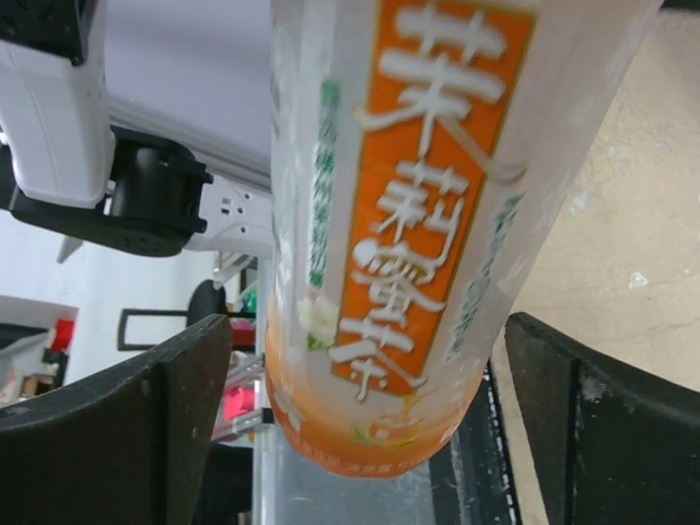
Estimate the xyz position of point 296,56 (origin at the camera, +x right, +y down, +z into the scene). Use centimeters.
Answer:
(-0.8, -3.0, 7.0)

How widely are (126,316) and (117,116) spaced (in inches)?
60.36

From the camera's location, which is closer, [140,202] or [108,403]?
[108,403]

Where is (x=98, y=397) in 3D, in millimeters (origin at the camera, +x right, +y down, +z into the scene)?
(-44, 24, 84)

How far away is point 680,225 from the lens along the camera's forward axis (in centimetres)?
41.1

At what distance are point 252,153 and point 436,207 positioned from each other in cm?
80.3

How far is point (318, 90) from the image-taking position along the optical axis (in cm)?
6.9

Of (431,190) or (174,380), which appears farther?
(174,380)

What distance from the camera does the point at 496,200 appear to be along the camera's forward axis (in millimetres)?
70

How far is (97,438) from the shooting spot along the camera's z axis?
7.9cm

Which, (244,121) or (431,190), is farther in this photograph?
(244,121)

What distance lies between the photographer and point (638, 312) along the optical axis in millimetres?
425

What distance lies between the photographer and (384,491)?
2.071ft

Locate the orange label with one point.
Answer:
(415, 197)

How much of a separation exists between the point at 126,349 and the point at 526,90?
2.215 m

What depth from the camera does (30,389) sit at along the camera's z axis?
2.649m

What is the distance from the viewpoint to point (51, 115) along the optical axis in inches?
10.98

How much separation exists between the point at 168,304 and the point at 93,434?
2.695 meters
